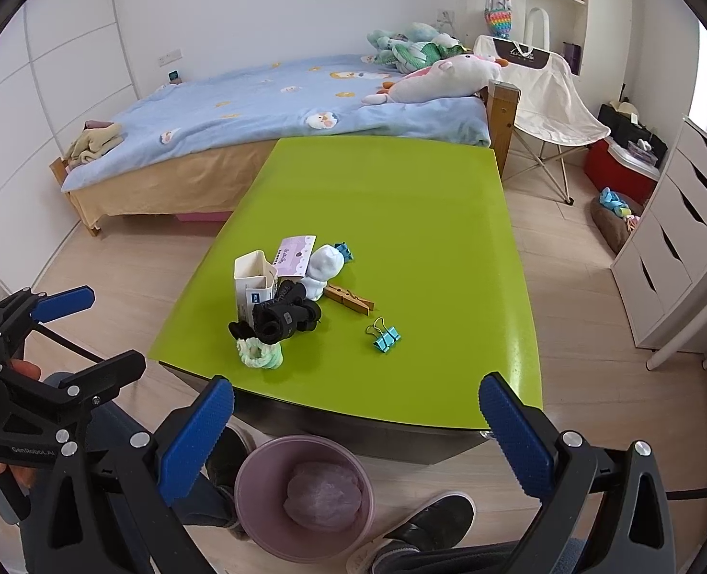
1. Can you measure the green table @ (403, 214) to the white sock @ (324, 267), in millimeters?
175 millimeters
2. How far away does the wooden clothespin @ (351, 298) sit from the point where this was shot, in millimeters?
321 millimeters
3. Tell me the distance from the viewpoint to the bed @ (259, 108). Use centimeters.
78.6 centimeters
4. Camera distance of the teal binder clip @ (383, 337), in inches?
11.5 inches
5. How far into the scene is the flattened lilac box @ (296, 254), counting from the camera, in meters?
0.327 meters
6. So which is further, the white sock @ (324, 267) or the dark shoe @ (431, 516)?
the dark shoe
